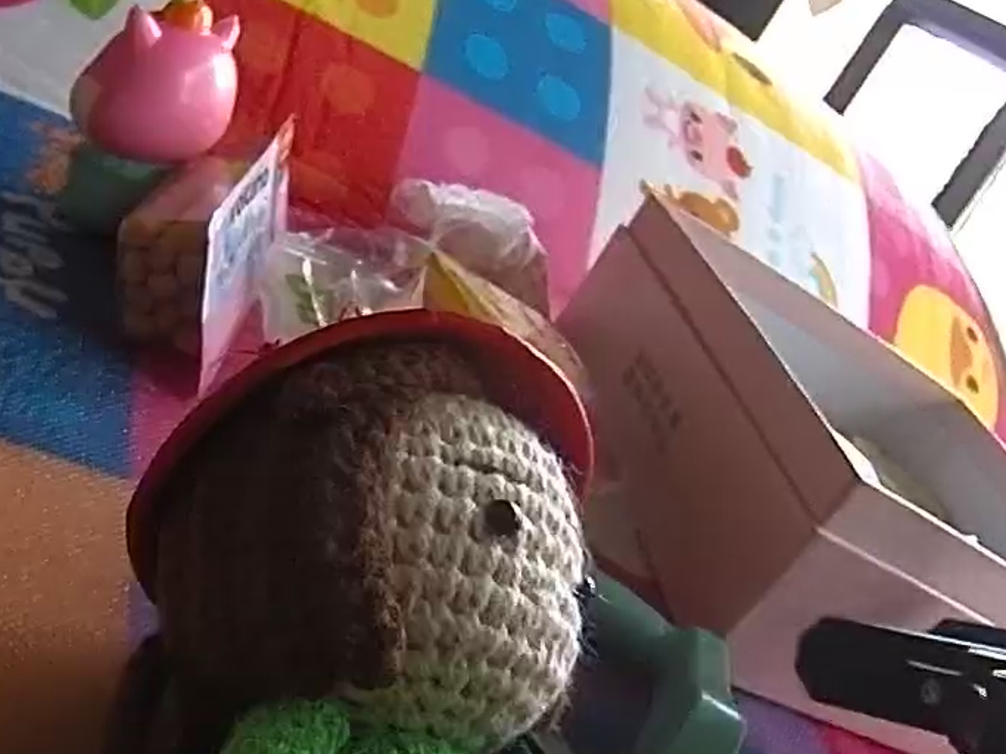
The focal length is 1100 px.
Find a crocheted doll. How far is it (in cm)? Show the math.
Pixel: (357, 548)
Opposite edges: (200, 704), (571, 677)
Size in pixels = √((571 - 200)² + (704 - 677)²) = 372 px
Actual size ≈ 4.6 cm
Distance = focal length × actual size / size in pixels = 1100 × 4.6 / 372 = 13.6 cm
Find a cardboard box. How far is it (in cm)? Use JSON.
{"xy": [732, 389], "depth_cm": 30.7}
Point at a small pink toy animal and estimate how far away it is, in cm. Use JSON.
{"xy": [159, 89], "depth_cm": 27.0}
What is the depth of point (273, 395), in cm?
14.2
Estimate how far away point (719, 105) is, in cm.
55.2
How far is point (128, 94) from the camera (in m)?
0.269
